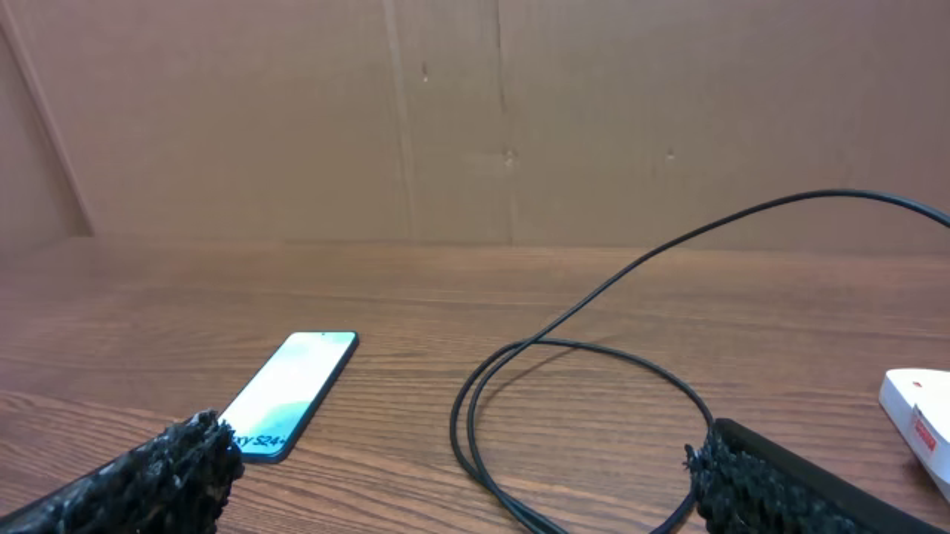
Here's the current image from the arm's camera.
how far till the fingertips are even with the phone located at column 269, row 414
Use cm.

22.3 centimetres

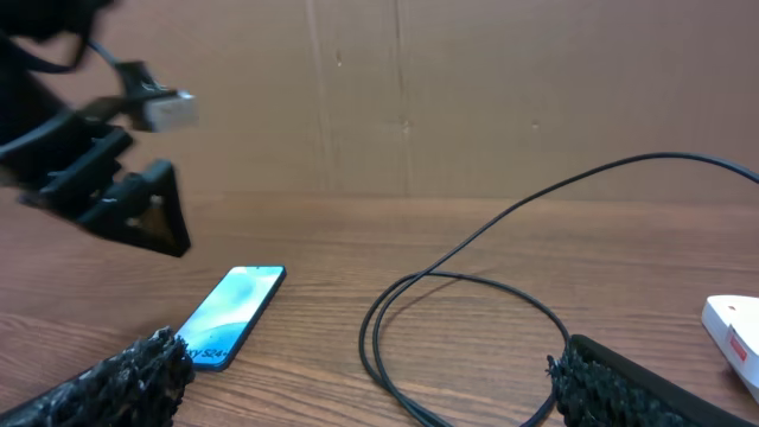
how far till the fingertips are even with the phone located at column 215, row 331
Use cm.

22.3 centimetres

